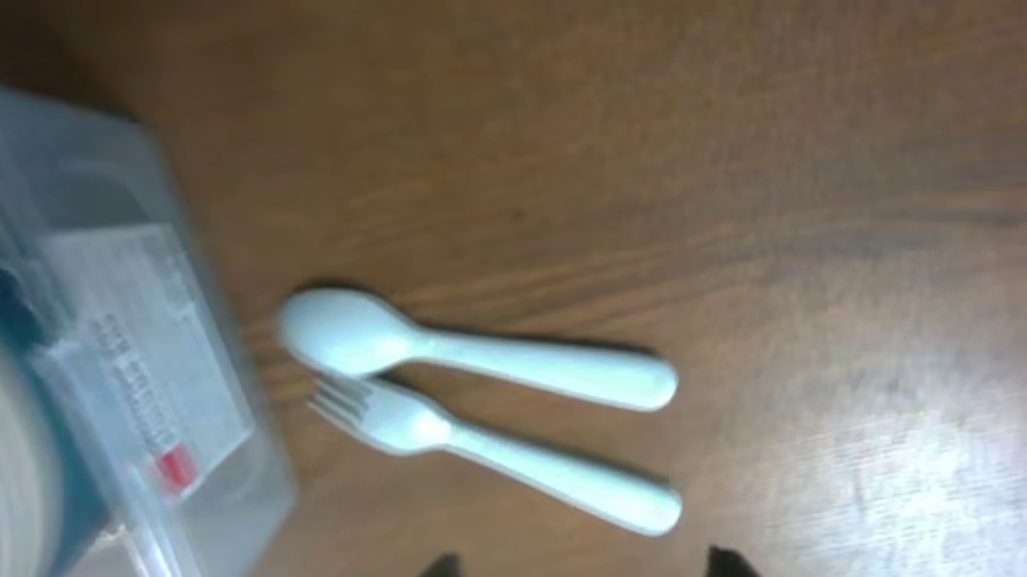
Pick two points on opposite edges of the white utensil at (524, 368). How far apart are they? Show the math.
Real span ≈ 15.8 cm
Edge pixels: (282, 320), (670, 398)
Span in the image = sqrt((670 - 282)^2 + (398 - 320)^2) = 396 px
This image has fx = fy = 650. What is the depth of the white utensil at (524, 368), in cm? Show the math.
Depth = focal length * real span / span in the image = 650 * 15.8 / 396 = 25.9 cm
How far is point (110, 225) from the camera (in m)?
0.195
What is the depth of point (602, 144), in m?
0.240
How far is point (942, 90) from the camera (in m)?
0.234
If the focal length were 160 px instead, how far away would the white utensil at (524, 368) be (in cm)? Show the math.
Depth = focal length * real span / span in the image = 160 * 15.8 / 396 = 6.4 cm
